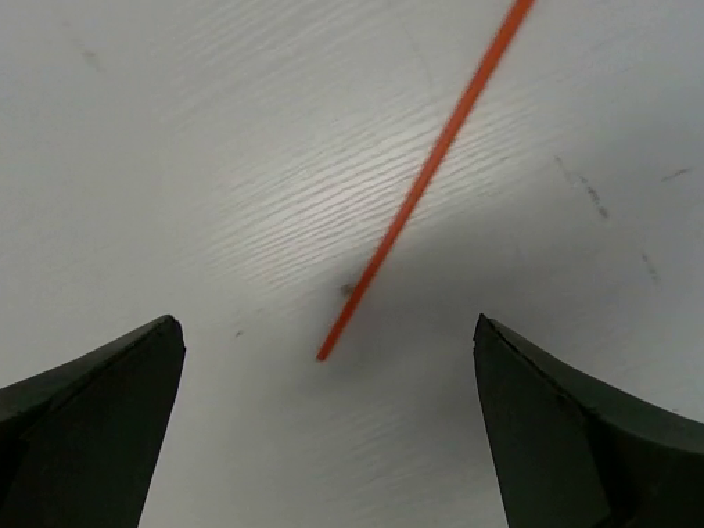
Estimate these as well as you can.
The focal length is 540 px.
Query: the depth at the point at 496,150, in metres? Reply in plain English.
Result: 0.230 m from the camera.
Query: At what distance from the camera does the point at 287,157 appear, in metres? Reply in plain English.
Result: About 0.243 m.
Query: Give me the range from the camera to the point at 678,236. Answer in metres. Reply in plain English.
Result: Around 0.222 m.
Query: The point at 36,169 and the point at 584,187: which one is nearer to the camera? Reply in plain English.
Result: That's the point at 584,187.
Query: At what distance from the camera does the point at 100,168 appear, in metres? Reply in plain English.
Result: The point at 100,168 sits about 0.257 m away.
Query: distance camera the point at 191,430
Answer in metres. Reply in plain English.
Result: The depth is 0.262 m.
